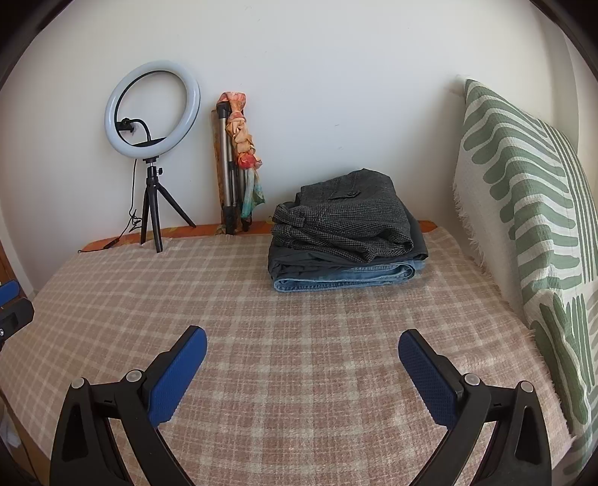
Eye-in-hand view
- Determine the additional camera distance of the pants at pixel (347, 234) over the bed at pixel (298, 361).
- About 3.7 in
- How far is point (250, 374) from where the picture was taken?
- About 9.0 in
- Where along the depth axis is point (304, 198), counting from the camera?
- About 19.0 in
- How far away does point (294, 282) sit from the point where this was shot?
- About 13.6 in
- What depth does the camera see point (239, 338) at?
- About 10.8 in
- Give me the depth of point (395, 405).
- About 7.2 in
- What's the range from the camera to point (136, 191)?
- About 21.4 in
